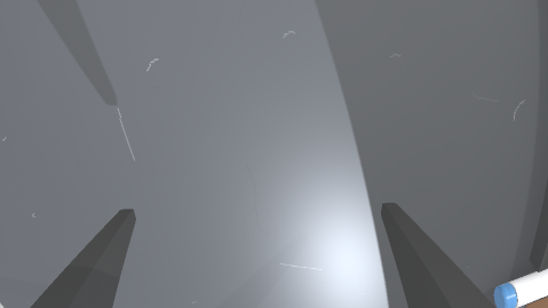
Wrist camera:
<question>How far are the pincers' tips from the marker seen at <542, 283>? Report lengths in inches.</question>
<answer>Approximately 7.0 inches</answer>
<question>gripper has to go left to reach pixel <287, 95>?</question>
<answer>No</answer>
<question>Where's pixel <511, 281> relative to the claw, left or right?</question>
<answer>Right</answer>
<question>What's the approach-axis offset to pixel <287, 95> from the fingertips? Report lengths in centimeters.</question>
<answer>Approximately 2.7 centimeters</answer>
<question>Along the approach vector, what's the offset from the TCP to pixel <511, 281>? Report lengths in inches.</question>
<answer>Approximately 0.8 inches</answer>
